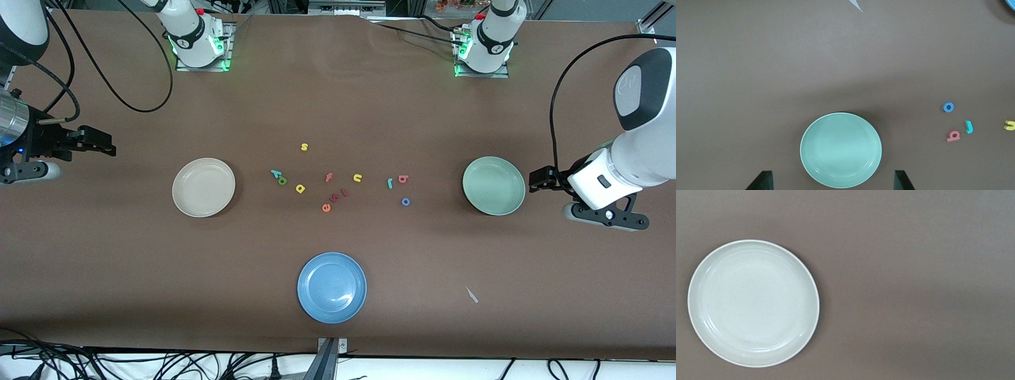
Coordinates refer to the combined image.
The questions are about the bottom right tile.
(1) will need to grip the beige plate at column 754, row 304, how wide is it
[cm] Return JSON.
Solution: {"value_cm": 20.0}
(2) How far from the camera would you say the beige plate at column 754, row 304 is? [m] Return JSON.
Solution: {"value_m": 0.550}
